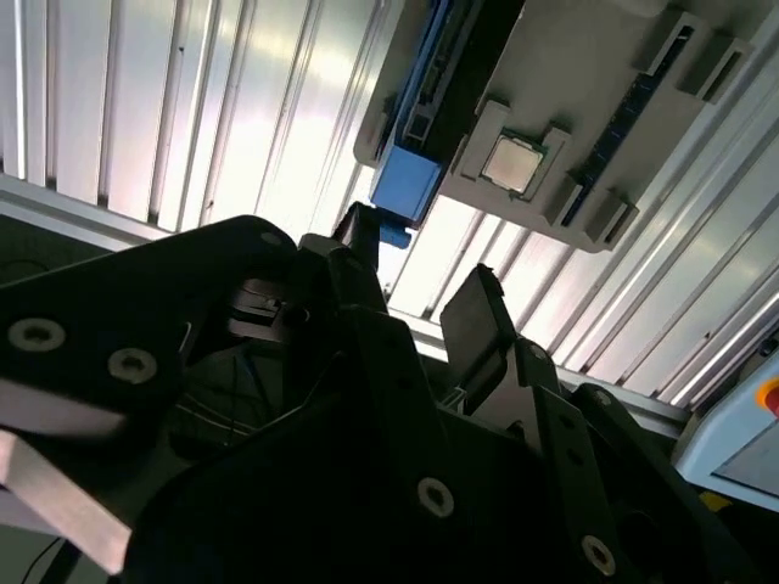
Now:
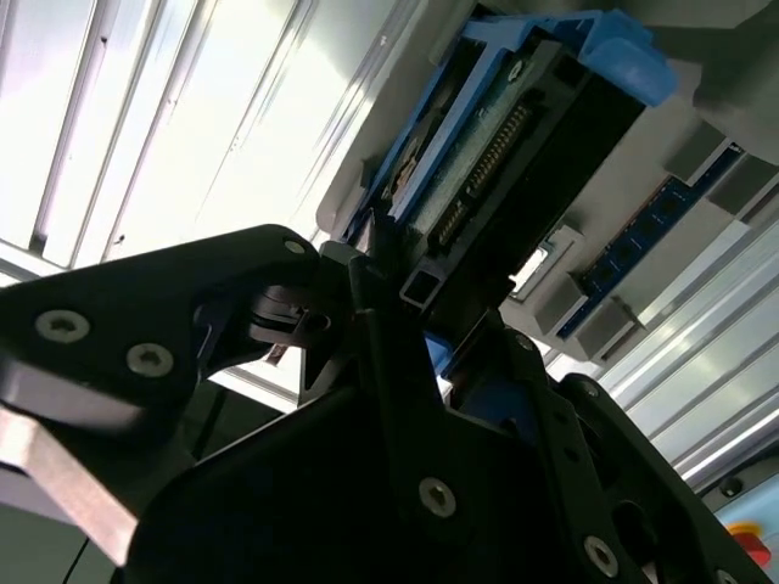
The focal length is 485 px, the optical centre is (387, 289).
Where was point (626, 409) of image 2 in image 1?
[646, 293]
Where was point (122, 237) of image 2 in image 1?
[211, 203]
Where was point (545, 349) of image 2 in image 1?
[562, 246]
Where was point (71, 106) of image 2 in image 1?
[164, 104]
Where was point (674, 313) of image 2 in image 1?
[670, 196]
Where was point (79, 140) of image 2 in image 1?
[172, 129]
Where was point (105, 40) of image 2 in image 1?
[182, 49]
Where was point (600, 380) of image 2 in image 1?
[617, 268]
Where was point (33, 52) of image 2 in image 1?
[135, 69]
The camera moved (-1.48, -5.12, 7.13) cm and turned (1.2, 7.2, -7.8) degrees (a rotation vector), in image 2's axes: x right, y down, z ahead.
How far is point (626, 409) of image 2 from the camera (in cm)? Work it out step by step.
Same point in image 1: (646, 293)
Lens distortion: small
With the camera's turn undone = (646, 293) rotated by (-1.2, -7.2, 7.8) degrees = (569, 332)
Parallax in y = 332 - 409 = -77 px
Pixels from centre = 332 - 289 = 43 px
Depth = (focal length * move down - pixels from centre * move ahead) / parallax = (485 * (-5.12) - 43 * 7.13) / (-77) = (-2483.2 - 306.59) / (-77) = -2789.79 / (-77) = 36.2 cm
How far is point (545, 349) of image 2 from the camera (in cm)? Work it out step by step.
Same point in image 1: (562, 246)
Lens distortion: small
With the camera's turn undone = (562, 246) rotated by (-1.2, -7.2, 7.8) degrees = (499, 277)
Parallax in y = 277 - 349 = -72 px
Pixels from centre = 277 - 289 = -12 px
Depth = (focal length * move down - pixels from centre * move ahead) / parallax = (485 * (-5.12) - (-12) * 7.13) / (-72) = (-2483.2 - (-85.56)) / (-72) = -2397.64 / (-72) = 33.3 cm
